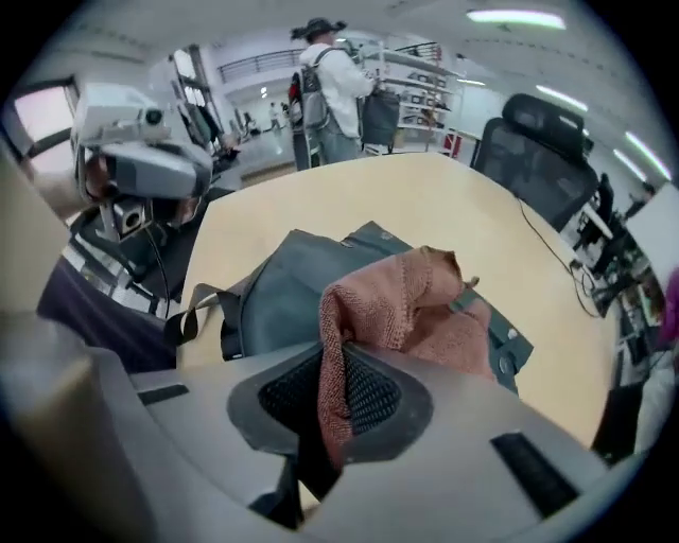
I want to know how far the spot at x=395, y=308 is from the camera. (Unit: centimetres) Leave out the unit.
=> 11
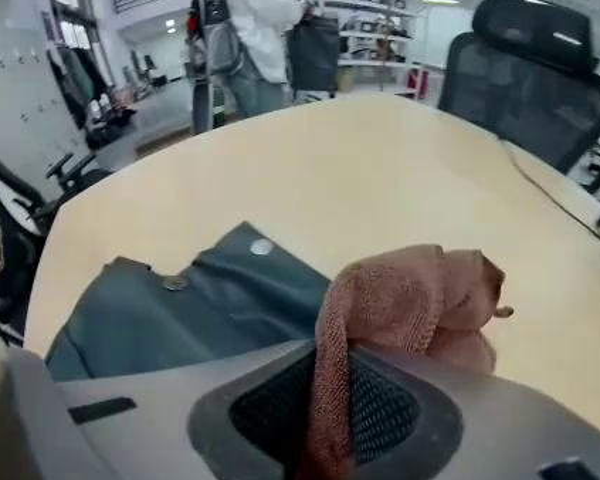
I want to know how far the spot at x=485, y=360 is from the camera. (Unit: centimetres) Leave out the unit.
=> 11
